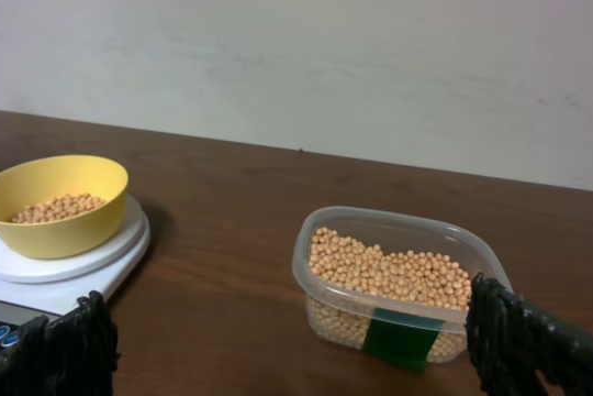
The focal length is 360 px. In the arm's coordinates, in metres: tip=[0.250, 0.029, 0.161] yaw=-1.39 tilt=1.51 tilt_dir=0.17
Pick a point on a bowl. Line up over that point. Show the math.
Bowl: pixel (48, 177)
Going straight down, the gripper lands: below the image
Error right in the image ≈ -0.225 m
Error up in the image ≈ 0.249 m
Image right, in the arm's axes = (cos(yaw), sin(yaw)) = (cos(-1.39), sin(-1.39)) = (0.180, -0.984)
Image up, in the arm's axes = (-sin(yaw), cos(yaw)) = (0.984, 0.180)
Move = error right × image right + error up × image up = -0.225 × (0.180, -0.984) + 0.249 × (0.984, 0.180) = (0.205, 0.266) m
New position = tip + move = (0.250, 0.029) + (0.205, 0.266) = (0.455, 0.295) m
Distance to move = √(0.205² + 0.266²) = 0.336 m
Lined up before the move (within 0.02 m)? 0.336 ≥ 0.02, so no
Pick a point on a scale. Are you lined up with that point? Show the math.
Scale: pixel (0, 287)
Going straight down, the gripper lands: below the image
Error right in the image ≈ -0.218 m
Error up in the image ≈ 0.150 m
Image right, in the arm's axes = (cos(yaw), sin(yaw)) = (cos(-1.39), sin(-1.39)) = (0.180, -0.984)
Image up, in the arm's axes = (-sin(yaw), cos(yaw)) = (0.984, 0.180)
Move = error right × image right + error up × image up = -0.218 × (0.180, -0.984) + 0.150 × (0.984, 0.180) = (0.108, 0.242) m
New position = tip + move = (0.250, 0.029) + (0.108, 0.242) = (0.358, 0.271) m
Distance to move = √(0.108² + 0.242²) = 0.265 m
Lined up (within 0.02 m)? 0.265 ≥ 0.02, so no
